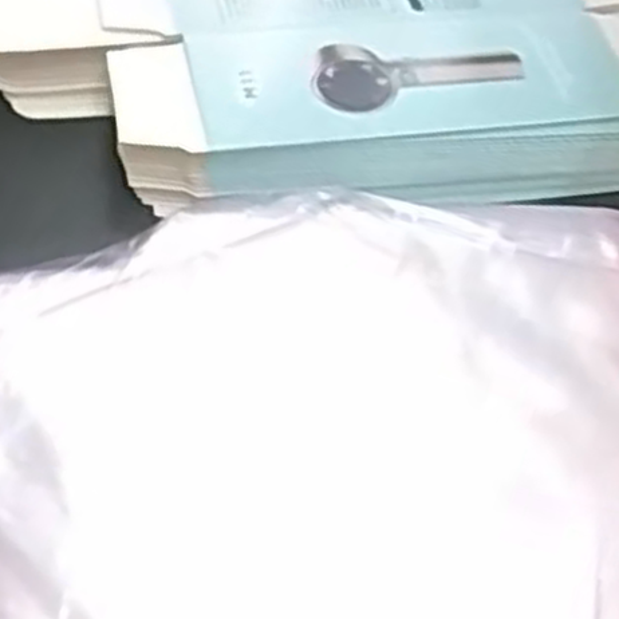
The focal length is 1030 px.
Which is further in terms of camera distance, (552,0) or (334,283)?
(552,0)

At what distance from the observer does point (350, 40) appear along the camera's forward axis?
0.373 meters

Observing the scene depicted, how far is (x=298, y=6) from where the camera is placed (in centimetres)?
38.2

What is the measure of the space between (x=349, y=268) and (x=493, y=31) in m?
0.141

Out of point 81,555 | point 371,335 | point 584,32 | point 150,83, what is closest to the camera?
point 81,555

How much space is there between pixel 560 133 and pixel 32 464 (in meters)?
0.213

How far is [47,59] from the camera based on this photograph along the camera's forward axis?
1.177 feet

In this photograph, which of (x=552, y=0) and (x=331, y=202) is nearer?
(x=331, y=202)

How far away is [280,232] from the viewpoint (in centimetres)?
30.5

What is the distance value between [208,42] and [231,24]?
0.042 feet

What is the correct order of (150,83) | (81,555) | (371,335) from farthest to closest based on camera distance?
(150,83)
(371,335)
(81,555)

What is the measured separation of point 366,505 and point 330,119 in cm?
14.0

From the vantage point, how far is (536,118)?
0.361 meters

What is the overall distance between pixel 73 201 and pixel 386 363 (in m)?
0.163

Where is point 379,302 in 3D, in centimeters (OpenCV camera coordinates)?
(2.0, -0.3, 29.2)

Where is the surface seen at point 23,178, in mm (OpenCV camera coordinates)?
(-112, -51, 396)

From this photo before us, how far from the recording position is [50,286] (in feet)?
1.010

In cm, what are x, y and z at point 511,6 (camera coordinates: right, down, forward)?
(8.0, -12.0, 39.8)

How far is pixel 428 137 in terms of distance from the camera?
35.4cm

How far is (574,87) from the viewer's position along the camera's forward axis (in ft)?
1.217

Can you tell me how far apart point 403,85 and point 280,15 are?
56mm

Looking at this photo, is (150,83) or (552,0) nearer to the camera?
(150,83)

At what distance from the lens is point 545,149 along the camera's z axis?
1.203 feet
